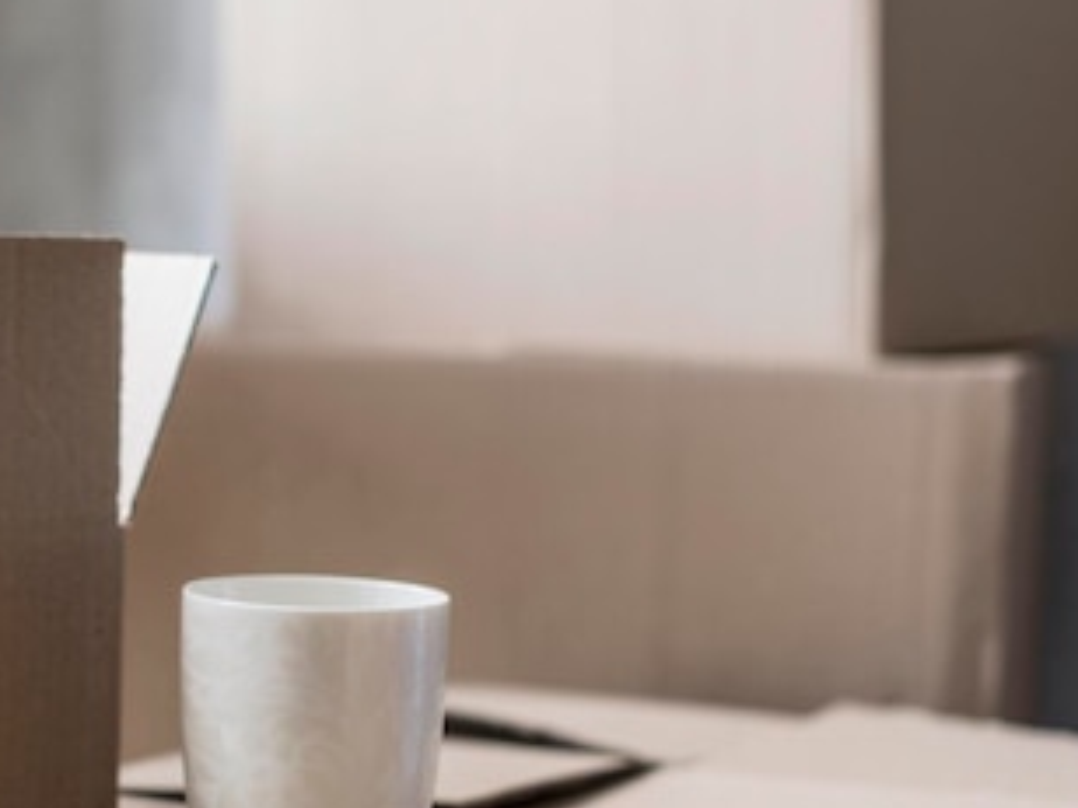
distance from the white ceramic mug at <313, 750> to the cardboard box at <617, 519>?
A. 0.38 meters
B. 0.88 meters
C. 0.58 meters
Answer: C
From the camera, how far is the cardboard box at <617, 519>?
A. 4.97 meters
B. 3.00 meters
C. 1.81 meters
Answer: C
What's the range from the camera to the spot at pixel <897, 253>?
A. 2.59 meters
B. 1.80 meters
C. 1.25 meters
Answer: B
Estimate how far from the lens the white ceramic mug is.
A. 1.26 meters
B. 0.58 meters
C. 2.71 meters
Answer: A
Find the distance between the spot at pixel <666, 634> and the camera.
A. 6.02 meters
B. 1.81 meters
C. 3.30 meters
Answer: B
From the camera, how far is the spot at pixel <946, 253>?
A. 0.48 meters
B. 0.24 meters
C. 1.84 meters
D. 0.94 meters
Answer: C
